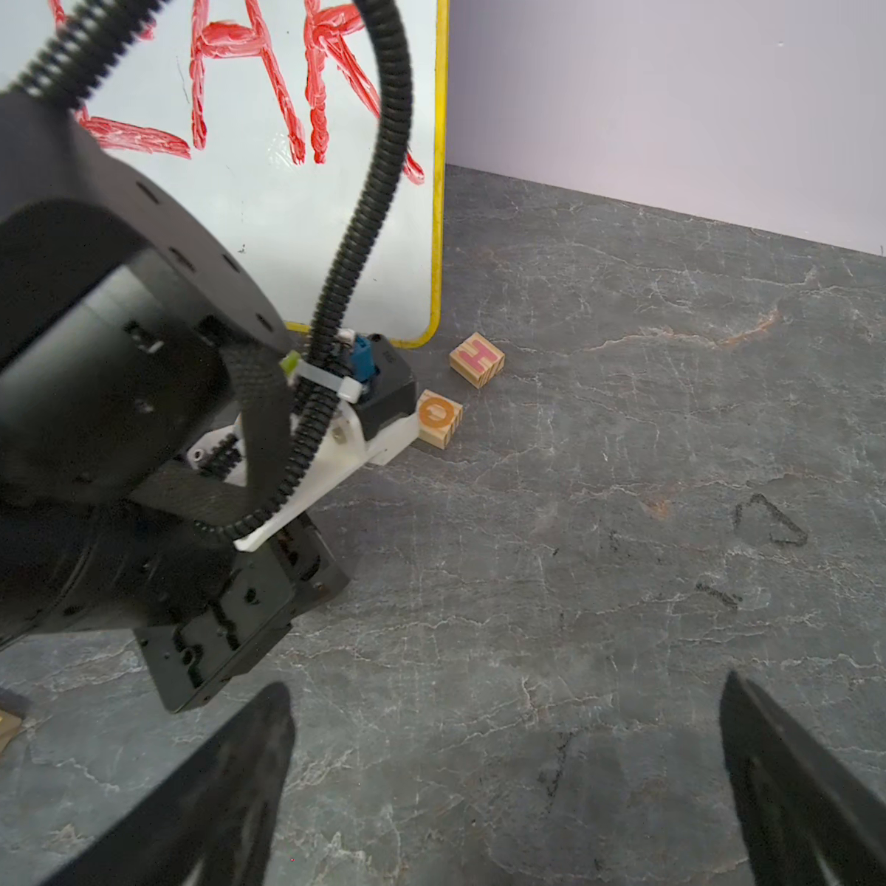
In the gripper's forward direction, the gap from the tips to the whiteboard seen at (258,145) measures 28.5 cm.
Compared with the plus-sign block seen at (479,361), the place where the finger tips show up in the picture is lower.
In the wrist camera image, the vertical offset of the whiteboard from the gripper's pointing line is 9.9 cm up.
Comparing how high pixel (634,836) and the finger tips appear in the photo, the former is lower.
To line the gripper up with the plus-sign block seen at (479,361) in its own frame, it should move 2.1 cm left and 3.3 cm down.
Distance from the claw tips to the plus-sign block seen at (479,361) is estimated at 29.4 cm.
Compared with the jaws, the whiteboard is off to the left.
